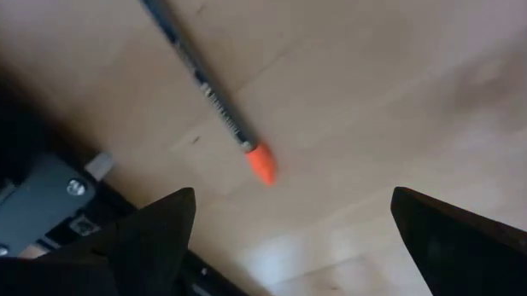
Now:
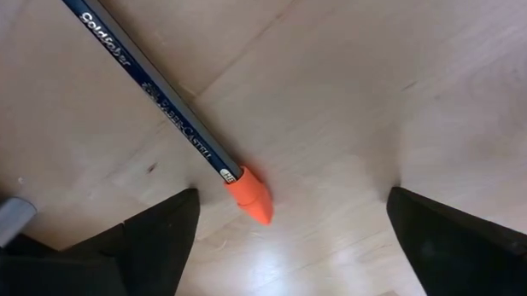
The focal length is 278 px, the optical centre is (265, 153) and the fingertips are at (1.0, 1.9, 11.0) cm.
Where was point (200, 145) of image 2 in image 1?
[232, 124]
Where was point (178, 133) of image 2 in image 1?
[218, 116]
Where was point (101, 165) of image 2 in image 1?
[164, 134]
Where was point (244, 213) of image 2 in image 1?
[254, 175]
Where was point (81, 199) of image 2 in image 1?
[145, 158]
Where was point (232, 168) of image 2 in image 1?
[251, 142]
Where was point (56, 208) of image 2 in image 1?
[128, 163]
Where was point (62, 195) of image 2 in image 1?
[133, 154]
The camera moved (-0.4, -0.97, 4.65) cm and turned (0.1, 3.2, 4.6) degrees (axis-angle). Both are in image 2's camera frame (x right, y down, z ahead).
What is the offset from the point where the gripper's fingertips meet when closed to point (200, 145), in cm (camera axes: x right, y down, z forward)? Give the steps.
Same point in image 1: (232, 124)
Lens distortion: small
With the camera's turn undone = (232, 124) rotated by (-0.1, -3.2, -4.6) degrees = (214, 128)
Parallax in y = 128 - 145 = -17 px
Pixels from centre = 128 - 153 = -25 px
Depth = (focal length * move down - pixels from centre * move ahead) / parallax = (278 * (-0.97) - (-25) * 4.65) / (-17) = (-269.66 - (-116.25)) / (-17) = -153.41 / (-17) = 9.0 cm
Right of the camera = (x - centre x) * depth / focal length = (200 - 265) * 9.0 / 278 = -2.1 cm
Down from the camera = (y - centre y) * depth / focal length = (145 - 153) * 9.0 / 278 = -0.3 cm
Offset = (right, down, depth) - fingertips = (-2.1, -0.3, 9.0) - (1.0, 1.9, 11.0) = (-3.1, -2.2, -2.0) cm
Between the fingers? no
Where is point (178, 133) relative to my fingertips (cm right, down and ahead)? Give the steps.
Same point in image 1: (218, 116)
Lens distortion: small
With the camera's turn undone = (218, 116) rotated by (-0.1, -3.2, -4.6) degrees = (199, 121)
Parallax in x = 199 - 178 = 21 px
Pixels from centre = 199 - 265 = -66 px
Depth = (focal length * move right - pixels from centre * move ahead) / parallax = (278 * (-0.4) - (-66) * 4.65) / 21 = (-111.2 - (-306.9)) / 21 = 195.7 / 21 = 9.3 cm
Right of the camera = (x - centre x) * depth / focal length = (178 - 265) * 9.3 / 278 = -2.9 cm
Down from the camera = (y - centre y) * depth / focal length = (133 - 153) * 9.3 / 278 = -0.7 cm
Offset = (right, down, depth) - fingertips = (-2.9, -0.7, 9.3) - (1.0, 1.9, 11.0) = (-3.9, -2.6, -1.7) cm
Between the fingers? no
